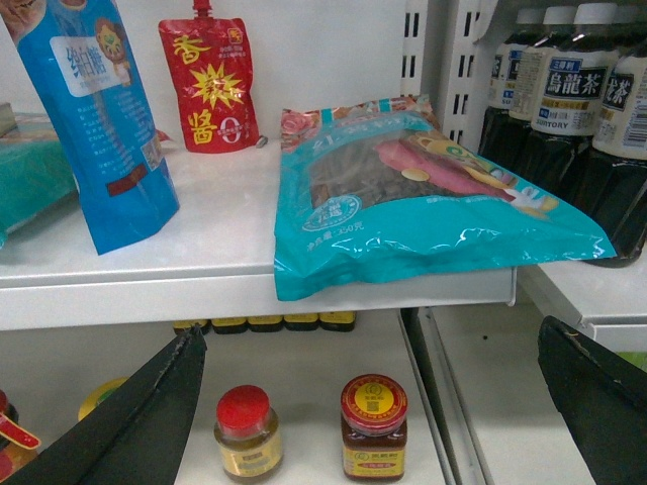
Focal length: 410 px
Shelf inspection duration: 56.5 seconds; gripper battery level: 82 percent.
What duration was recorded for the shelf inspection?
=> The shelf inspection lasted 56.5 seconds.
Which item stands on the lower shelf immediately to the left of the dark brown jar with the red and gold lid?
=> A small jar with a plain red lid
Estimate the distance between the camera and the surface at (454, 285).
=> 265 mm
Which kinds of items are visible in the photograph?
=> Pouches, bags, jars, bottles and shelves
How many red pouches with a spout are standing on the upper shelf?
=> One
